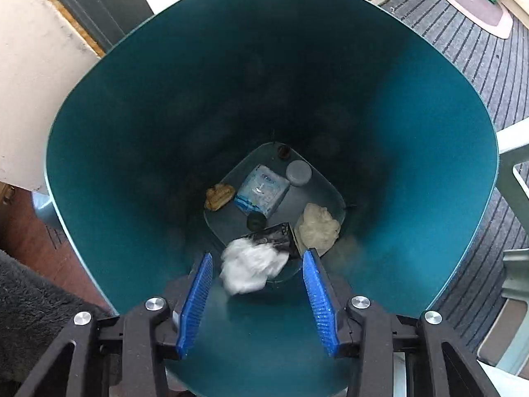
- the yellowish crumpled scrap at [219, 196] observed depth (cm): 36.3
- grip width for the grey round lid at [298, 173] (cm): 3.8
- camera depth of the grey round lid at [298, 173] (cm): 36.5
